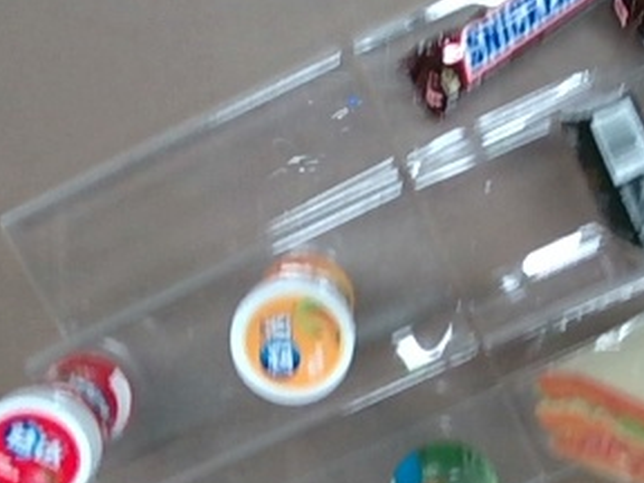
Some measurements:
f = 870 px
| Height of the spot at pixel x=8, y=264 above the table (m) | 0.000 |
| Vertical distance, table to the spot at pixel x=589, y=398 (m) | 0.190 |
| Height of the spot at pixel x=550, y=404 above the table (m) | 0.161 |
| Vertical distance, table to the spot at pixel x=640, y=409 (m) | 0.221 |
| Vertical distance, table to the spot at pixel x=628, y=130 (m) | 0.139 |
